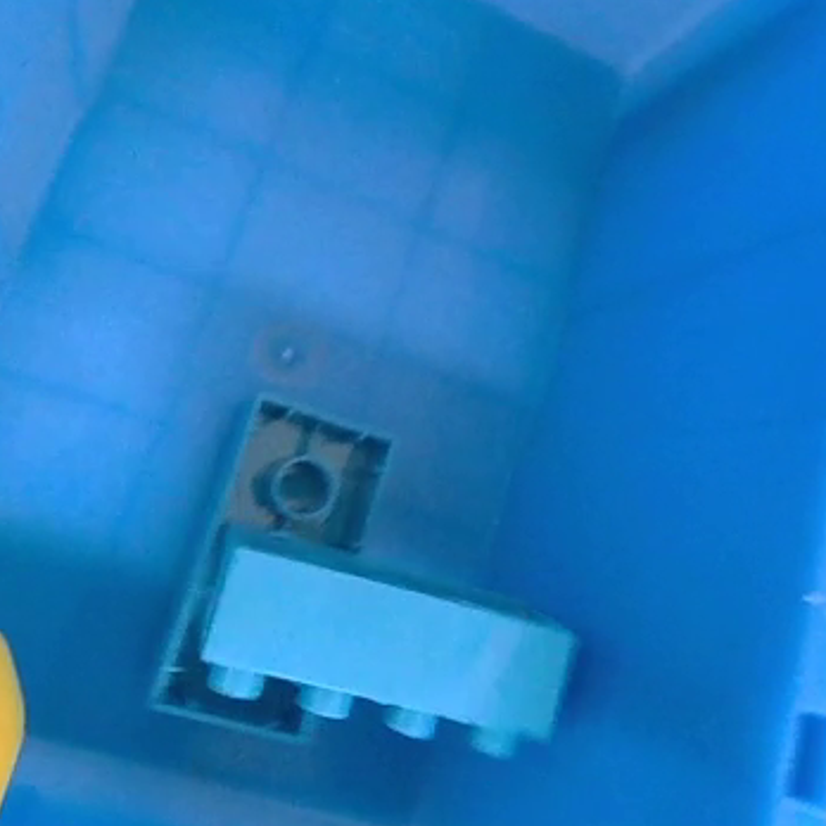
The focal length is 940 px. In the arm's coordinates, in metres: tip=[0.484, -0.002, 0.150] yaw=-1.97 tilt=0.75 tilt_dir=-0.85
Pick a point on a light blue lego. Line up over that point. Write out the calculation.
Light blue lego: pixel (328, 623)
Where the gripper would land: (285, 619)
Offset right in the image ≈ 0.008 m
Offset up in the image ≈ -0.001 m
Image right, in the arm's axes = (cos(yaw), sin(yaw)) = (cos(-1.97), sin(-1.97)) = (-0.389, -0.921)
Image up, in the arm's axes = (-sin(yaw), cos(yaw)) = (0.921, -0.389)
Move = offset right × image right + offset up × image up = 0.008 × (-0.389, -0.921) + (-0.001) × (0.921, -0.389) = (-0.004, -0.007) m
New position = tip + move = (0.484, -0.002) + (-0.004, -0.007) = (0.480, -0.009) m
Length of the move = √((-0.004)² + (-0.007)²) = 0.008 m
Already lined up (within 0.02 m)? 0.008 < 0.02, so yes
